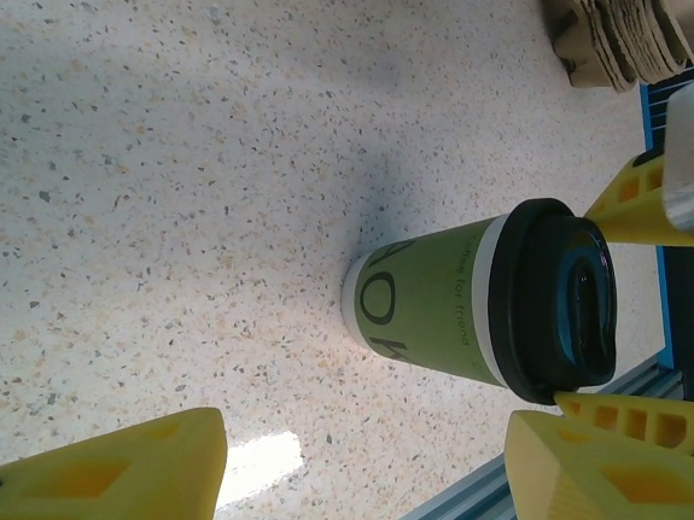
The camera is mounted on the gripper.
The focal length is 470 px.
I'm trying to tell which is farther from the camera, the point at 443,168 or the point at 100,274. Answer: the point at 443,168
how far the point at 324,440 from the point at 561,208 Answer: 166 millimeters
Taking 260 millimeters as the threshold, is the point at 590,87 beyond it from the camera? (Y/N) Answer: Y
